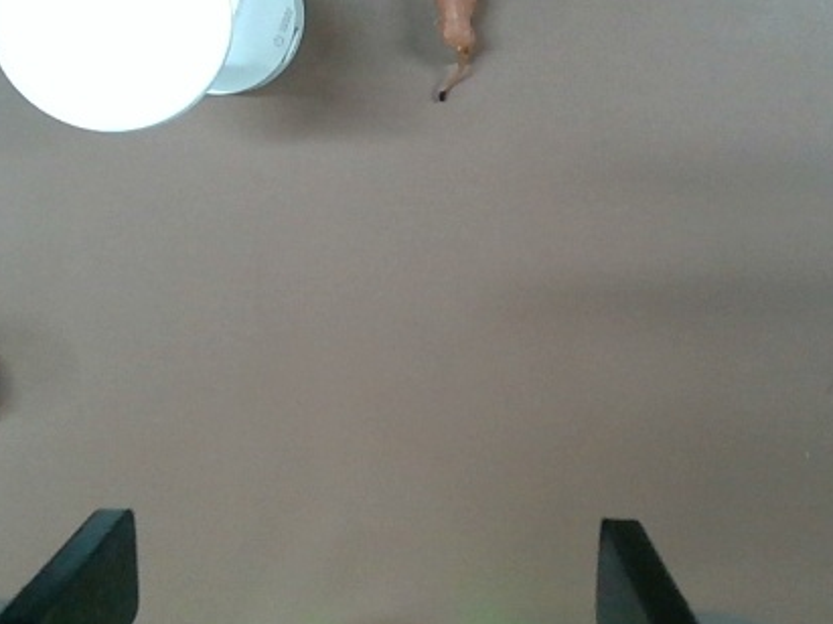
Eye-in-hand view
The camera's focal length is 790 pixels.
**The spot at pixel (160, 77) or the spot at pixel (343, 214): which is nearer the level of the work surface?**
The spot at pixel (343, 214).

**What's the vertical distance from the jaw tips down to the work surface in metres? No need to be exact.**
Roughly 0.48 m.

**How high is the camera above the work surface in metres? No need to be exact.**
Roughly 0.62 m.

